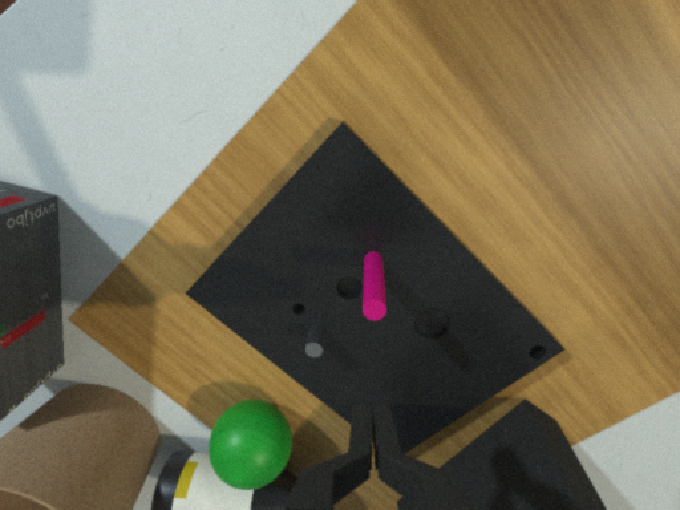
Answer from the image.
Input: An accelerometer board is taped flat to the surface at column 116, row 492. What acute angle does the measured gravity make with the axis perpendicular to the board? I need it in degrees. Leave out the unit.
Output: 84
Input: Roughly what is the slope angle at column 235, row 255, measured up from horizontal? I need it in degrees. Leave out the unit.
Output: 0
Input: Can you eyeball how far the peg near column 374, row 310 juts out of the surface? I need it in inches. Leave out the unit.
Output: 2
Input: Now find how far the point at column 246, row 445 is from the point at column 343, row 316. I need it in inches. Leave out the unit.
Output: 4
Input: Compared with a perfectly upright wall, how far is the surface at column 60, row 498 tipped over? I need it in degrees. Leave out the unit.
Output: 5
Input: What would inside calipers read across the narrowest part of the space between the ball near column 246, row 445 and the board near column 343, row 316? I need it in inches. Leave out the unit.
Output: 1
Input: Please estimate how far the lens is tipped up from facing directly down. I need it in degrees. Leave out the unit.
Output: 23
